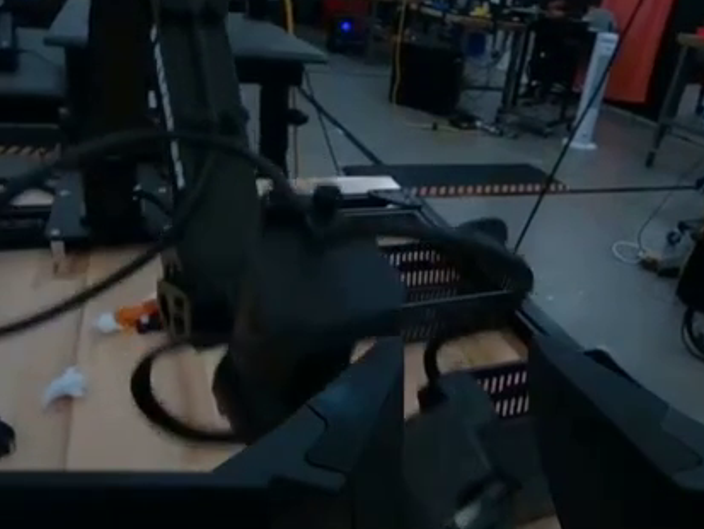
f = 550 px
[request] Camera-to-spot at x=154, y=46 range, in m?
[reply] 0.30
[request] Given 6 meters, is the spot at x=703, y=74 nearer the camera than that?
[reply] Yes
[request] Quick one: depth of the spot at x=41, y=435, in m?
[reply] 0.40
